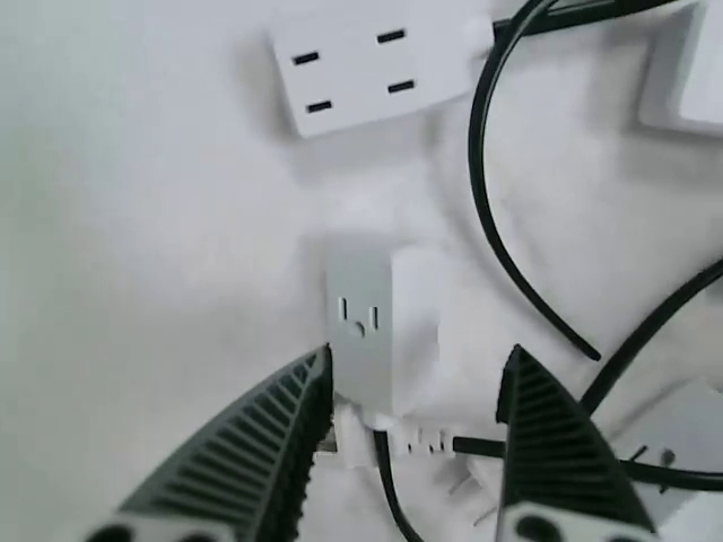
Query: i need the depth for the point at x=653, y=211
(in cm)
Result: Its depth is about 13.7 cm.
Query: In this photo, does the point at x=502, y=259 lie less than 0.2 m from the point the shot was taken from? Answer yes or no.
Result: yes
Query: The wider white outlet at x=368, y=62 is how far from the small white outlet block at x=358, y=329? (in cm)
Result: Roughly 7.1 cm in a straight line.
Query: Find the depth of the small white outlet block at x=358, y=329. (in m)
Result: Roughly 0.147 m from the viewpoint.
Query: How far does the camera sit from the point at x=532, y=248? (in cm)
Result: The point at x=532, y=248 sits about 14.2 cm away.
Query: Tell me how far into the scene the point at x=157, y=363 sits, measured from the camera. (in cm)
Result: Roughly 16.0 cm.
